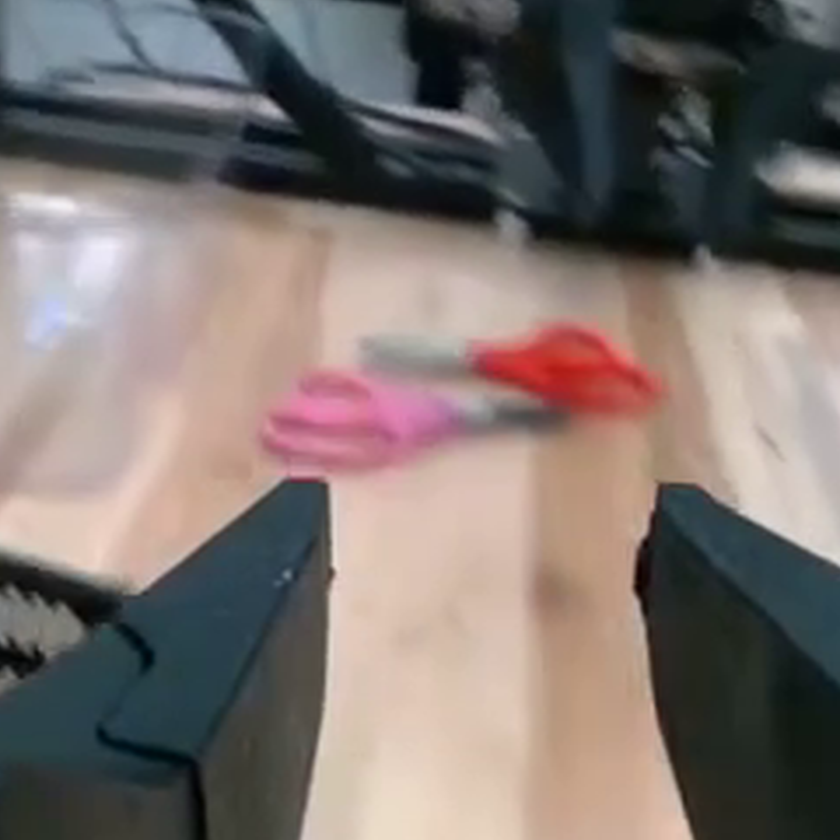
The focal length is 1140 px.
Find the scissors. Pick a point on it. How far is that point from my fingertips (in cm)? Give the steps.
Where the fingertips would meet: at (486, 526), depth ≈ 10.9 cm
Scissors: at (355, 421), depth ≈ 43.8 cm
Forward = object depth − fingertip depth = 43.8 − 10.9 = 32.9 cm
Right of the fingertips ≈ -1.9 cm
Down from the fingertips ≈ 1.5 cm
Distance = √(forward² + right² + down²) = √(32.9² + (-1.9)² + 1.5²) = 33.0 cm
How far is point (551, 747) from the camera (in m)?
0.314
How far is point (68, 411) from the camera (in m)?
0.376
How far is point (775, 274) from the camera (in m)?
0.604
